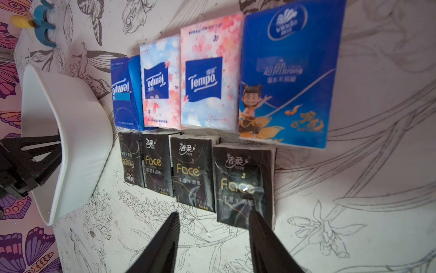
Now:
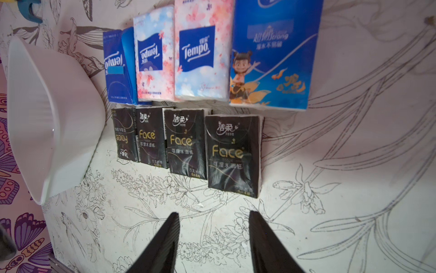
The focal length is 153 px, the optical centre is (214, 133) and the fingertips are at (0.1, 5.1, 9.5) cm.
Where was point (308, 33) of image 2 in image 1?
[325, 68]
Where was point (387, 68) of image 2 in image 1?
[417, 102]
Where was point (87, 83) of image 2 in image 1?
[96, 104]
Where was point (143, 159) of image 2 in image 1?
[149, 185]
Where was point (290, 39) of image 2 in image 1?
[304, 74]
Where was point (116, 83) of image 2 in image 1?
[123, 109]
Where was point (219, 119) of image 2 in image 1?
[228, 150]
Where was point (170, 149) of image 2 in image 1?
[176, 178]
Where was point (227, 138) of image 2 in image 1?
[236, 172]
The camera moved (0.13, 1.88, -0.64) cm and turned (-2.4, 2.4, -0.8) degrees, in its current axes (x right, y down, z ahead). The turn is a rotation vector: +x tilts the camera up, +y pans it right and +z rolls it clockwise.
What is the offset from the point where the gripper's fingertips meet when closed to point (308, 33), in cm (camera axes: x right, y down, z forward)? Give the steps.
In image 1: (325, 68)
Lens distortion: small, but non-square pixels can throw off triangulation
Depth by eye ≈ 8.6 cm
Right of the camera ≈ 5.3 cm
Down from the camera ≈ -5.3 cm
From the fingertips = (right, down, depth) − fingertips = (5.3, -5.3, 8.6) − (0.1, 5.1, 9.5) = (5.2, -10.4, -0.9) cm
Is that point where the fingertips would close? no
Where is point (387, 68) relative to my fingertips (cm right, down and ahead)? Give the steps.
In image 1: (417, 102)
Lens distortion: small, but non-square pixels can throw off triangulation
Depth by eye ≈ 9.3 cm
Right of the camera ≈ 10.6 cm
Down from the camera ≈ -3.7 cm
From the fingertips = (right, down, depth) − fingertips = (10.6, -3.7, 9.3) − (0.1, 5.1, 9.5) = (10.5, -8.8, -0.2) cm
Is that point where the fingertips would close? no
